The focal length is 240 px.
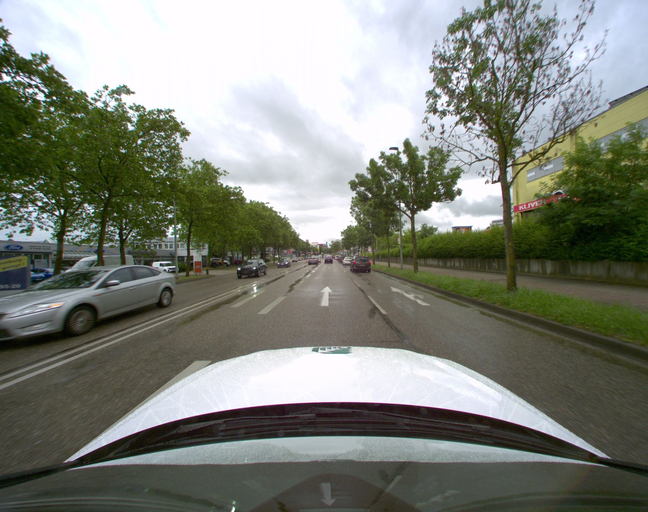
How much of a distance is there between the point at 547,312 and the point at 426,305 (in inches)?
107

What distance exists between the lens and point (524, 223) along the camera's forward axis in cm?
1455

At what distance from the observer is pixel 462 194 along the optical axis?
15656 millimetres

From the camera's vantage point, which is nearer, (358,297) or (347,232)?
(358,297)

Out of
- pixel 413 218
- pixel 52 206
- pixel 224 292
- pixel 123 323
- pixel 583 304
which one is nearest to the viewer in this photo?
pixel 583 304

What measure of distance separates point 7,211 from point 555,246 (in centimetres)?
3493

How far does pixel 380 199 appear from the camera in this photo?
53.6 feet

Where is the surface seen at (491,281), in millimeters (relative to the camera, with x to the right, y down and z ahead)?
(5442, 884, 8122)

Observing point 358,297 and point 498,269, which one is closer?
point 358,297

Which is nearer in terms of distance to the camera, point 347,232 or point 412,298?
point 412,298

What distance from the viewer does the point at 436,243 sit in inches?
977

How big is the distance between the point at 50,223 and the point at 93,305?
21.3m

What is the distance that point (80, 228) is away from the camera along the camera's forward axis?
23.1 metres

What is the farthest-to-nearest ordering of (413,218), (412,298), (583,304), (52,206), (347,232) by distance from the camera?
(347,232) > (52,206) > (413,218) > (412,298) > (583,304)

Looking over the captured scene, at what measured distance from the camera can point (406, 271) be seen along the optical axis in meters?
17.5

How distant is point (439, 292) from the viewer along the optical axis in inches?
410

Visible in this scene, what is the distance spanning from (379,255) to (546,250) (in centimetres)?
4336

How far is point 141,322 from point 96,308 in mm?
941

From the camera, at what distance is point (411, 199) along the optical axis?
52.9 feet

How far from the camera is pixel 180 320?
6.19m

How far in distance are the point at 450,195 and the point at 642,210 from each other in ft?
27.1

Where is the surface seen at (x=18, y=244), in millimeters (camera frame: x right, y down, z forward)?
(-33368, -1030, 26072)

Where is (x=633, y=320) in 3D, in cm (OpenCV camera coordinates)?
(537, 115, 427)
